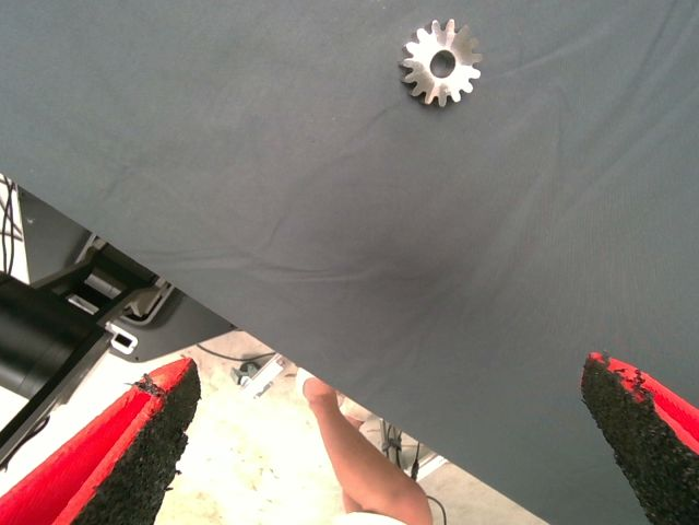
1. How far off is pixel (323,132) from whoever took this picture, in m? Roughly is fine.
0.30 m, roughly.
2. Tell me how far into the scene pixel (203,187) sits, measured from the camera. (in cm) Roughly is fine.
Close to 31 cm.
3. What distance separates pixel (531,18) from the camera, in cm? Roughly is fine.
Estimated at 27 cm.
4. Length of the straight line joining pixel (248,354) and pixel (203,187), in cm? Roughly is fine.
The distance is about 109 cm.
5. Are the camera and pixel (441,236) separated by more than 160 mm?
Yes
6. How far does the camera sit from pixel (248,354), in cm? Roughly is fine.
131 cm.
